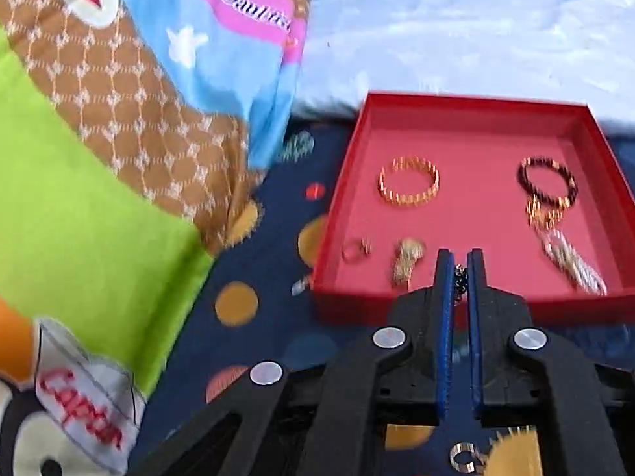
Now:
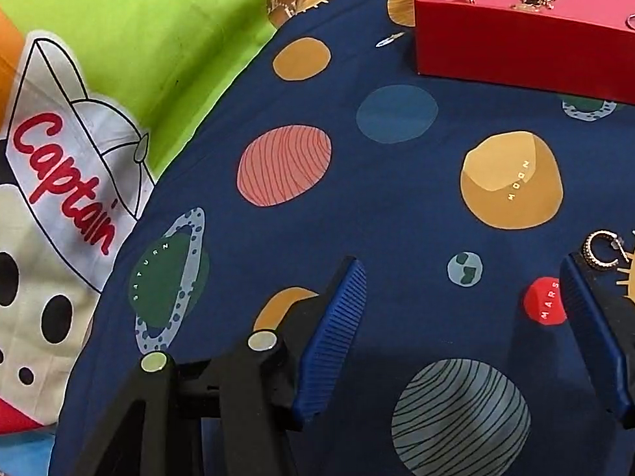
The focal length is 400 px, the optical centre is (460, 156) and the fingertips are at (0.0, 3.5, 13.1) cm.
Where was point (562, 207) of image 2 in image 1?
[435, 431]
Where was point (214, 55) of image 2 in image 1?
[168, 297]
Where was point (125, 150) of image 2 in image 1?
[121, 387]
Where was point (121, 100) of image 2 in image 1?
[111, 355]
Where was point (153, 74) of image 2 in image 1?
[129, 330]
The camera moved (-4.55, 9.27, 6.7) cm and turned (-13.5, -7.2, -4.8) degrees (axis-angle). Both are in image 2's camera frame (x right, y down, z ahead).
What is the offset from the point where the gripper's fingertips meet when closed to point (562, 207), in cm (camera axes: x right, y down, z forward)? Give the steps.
Match in image 1: (435, 431)
Lens distortion: too large to triangulate
Depth by eye ≈ 17.2 cm
Right of the camera ≈ 4.5 cm
Down from the camera ≈ 2.3 cm
From the fingertips = (right, down, depth) − fingertips = (4.5, 2.3, 17.2) − (0.0, 3.5, 13.1) = (4.5, -1.2, 4.1) cm
Between the fingers? no
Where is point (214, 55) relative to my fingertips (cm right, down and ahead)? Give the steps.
Match in image 1: (168, 297)
Lens distortion: too large to triangulate
Depth by eye ≈ 20.2 cm
Right of the camera ≈ -14.8 cm
Down from the camera ≈ -6.1 cm
From the fingertips = (right, down, depth) − fingertips = (-14.8, -6.1, 20.2) − (0.0, 3.5, 13.1) = (-14.8, -9.6, 7.1) cm
Between the fingers? no
